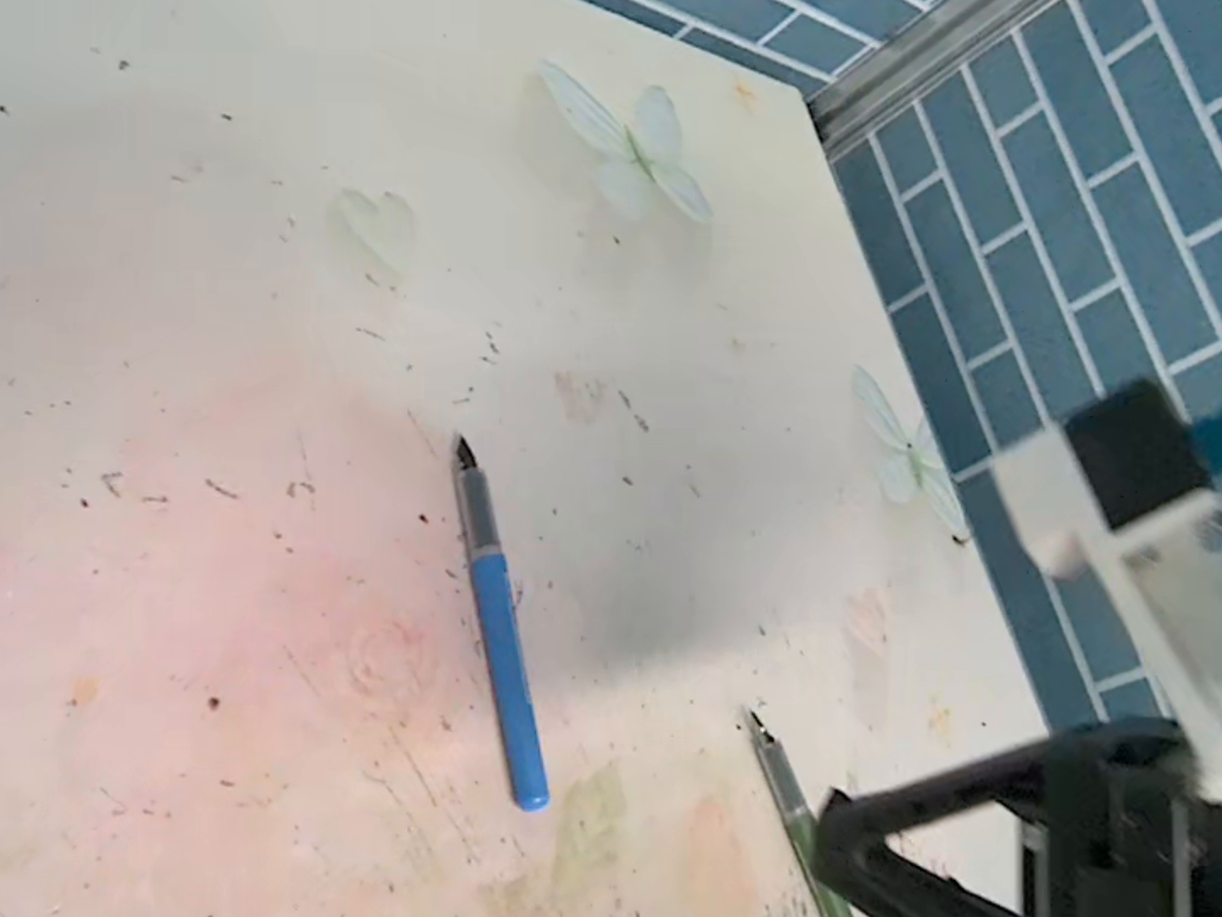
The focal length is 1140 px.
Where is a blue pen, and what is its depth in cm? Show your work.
Position in the image: (470, 483)
Edge pixels: (464, 441), (534, 808)
Apparent size = sqrt((534 - 464)**2 + (808 - 441)**2) = 374 px
True size ~ 12.1 cm
Depth = focal length * true size / apparent size = 1140 * 12.1 / 374 = 36.9 cm
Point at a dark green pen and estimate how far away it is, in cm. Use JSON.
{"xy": [776, 771], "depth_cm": 47.4}
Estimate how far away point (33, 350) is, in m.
0.313
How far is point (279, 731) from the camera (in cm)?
32.4
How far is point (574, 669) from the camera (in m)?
0.415
